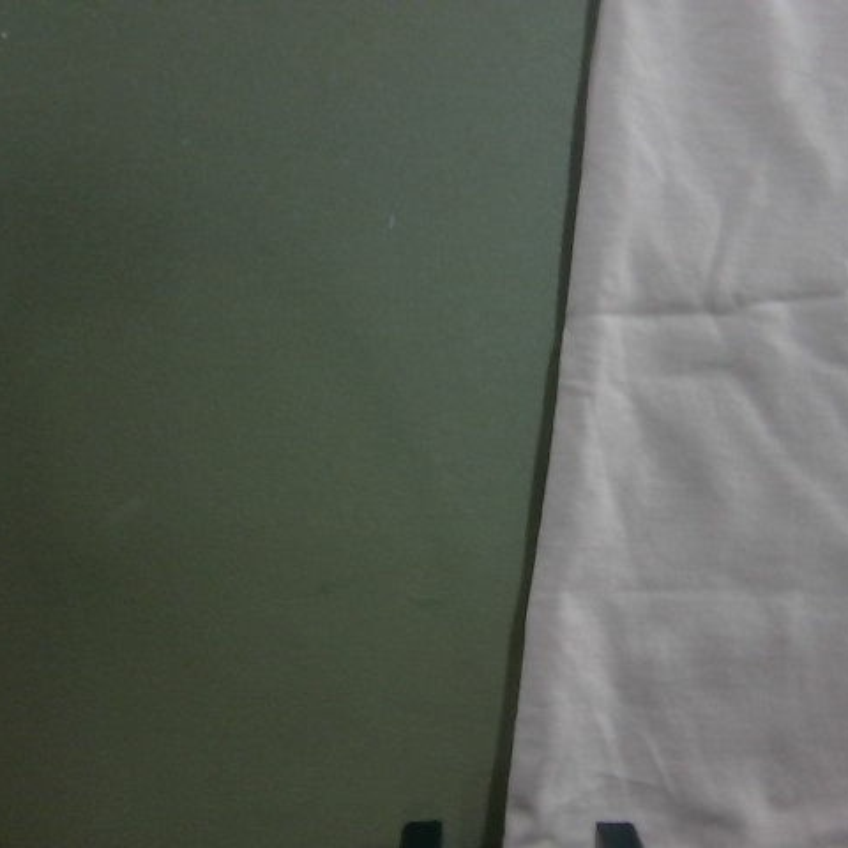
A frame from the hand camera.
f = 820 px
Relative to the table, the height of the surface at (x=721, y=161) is 0 centimetres.
